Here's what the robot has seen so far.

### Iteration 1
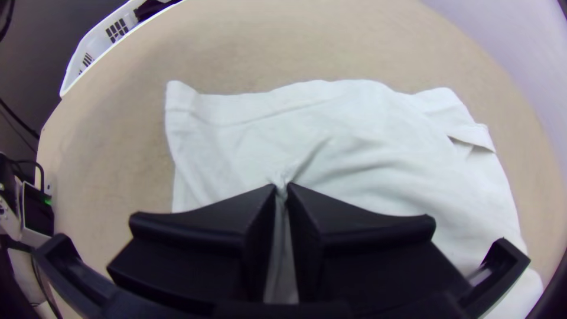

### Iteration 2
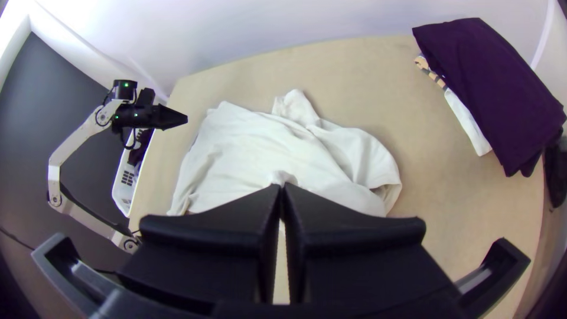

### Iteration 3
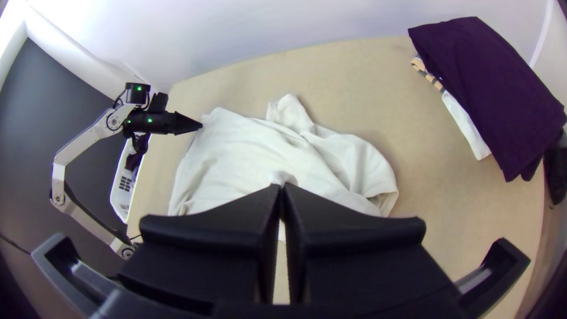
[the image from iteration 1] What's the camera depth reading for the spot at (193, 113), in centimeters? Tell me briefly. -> About 13.8 centimetres.
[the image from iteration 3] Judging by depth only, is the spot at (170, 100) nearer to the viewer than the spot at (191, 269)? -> Nope.
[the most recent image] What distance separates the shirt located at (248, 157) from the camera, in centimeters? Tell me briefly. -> 42.9 centimetres.
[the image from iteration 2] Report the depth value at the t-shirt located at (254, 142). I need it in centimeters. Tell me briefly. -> Roughly 44.4 centimetres from the viewpoint.
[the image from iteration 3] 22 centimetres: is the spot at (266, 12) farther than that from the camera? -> Yep.
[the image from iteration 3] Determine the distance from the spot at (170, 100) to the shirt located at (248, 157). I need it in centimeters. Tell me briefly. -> Around 58.4 centimetres, point to point.
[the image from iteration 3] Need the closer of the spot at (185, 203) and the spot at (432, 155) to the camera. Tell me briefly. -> Should be the spot at (432, 155).
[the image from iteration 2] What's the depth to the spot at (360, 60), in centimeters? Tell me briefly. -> About 40.2 centimetres.
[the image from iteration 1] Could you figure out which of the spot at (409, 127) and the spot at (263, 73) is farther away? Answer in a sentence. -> The spot at (263, 73) lies farther out.
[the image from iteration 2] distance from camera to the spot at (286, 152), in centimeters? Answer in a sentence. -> I'd say 39.4 centimetres.
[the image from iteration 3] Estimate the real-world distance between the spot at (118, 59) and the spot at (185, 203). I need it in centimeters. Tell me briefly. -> 89.0 centimetres
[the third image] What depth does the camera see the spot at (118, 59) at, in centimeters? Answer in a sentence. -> I'd estimate 74.8 centimetres.
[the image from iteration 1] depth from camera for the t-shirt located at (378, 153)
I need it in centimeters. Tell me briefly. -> About 11.3 centimetres.
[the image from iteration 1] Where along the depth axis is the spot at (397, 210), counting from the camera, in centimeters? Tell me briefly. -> Maybe 10.2 centimetres.
